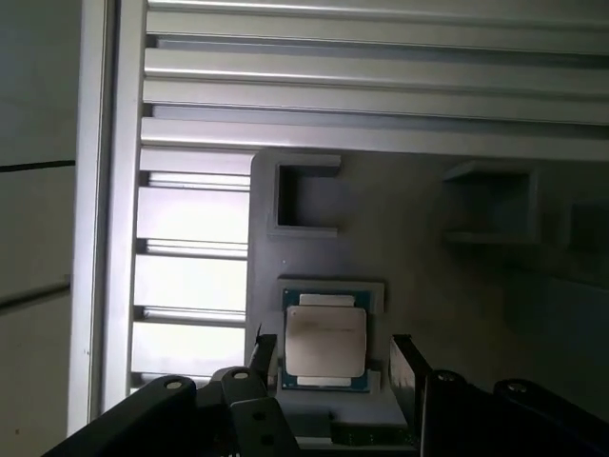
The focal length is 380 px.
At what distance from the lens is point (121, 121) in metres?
0.22

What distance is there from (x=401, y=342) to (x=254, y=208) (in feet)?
0.36

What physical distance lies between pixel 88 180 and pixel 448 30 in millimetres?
225

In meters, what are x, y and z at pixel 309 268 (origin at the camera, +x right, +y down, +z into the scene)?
(0.002, 0.020, 0.210)

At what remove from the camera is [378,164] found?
21.1cm

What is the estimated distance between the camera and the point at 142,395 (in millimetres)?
93

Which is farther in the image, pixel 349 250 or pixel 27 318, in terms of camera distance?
pixel 27 318

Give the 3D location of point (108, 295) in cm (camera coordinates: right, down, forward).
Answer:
(-11.6, 3.7, 22.0)

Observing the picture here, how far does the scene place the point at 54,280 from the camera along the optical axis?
1062 millimetres

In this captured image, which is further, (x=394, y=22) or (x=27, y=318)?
(x=27, y=318)

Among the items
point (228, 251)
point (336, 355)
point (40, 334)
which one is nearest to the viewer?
point (336, 355)

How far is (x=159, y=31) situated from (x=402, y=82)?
0.471ft

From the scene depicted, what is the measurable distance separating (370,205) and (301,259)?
0.05 metres

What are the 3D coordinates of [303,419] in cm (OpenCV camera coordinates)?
(-0.1, 10.3, 20.7)

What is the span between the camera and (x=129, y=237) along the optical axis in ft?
0.72

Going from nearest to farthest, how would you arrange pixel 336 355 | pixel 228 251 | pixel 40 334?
pixel 336 355 → pixel 228 251 → pixel 40 334

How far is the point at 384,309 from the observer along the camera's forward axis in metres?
0.21

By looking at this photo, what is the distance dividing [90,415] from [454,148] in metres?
0.26

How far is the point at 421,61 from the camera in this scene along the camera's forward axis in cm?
21.6

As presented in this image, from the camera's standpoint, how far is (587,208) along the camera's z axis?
0.20 meters

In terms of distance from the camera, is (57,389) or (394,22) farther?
(57,389)

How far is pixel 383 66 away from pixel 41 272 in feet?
3.88

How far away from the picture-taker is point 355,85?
21.7 centimetres
